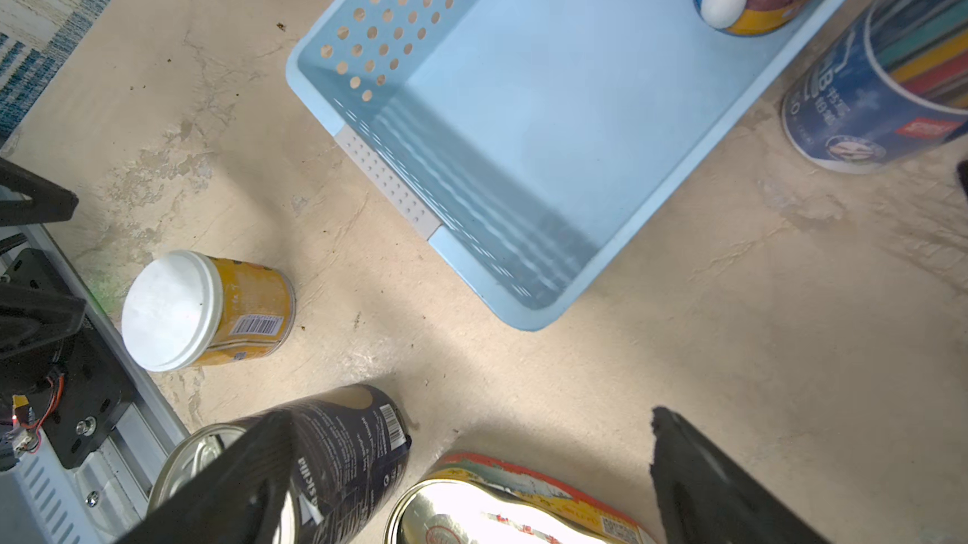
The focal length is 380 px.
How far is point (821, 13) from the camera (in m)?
0.16
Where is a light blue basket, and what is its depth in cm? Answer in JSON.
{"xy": [528, 87], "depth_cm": 27.9}
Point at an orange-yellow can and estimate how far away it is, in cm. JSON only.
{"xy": [207, 311], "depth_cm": 22.0}
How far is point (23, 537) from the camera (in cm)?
29.7
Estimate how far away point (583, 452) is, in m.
0.22
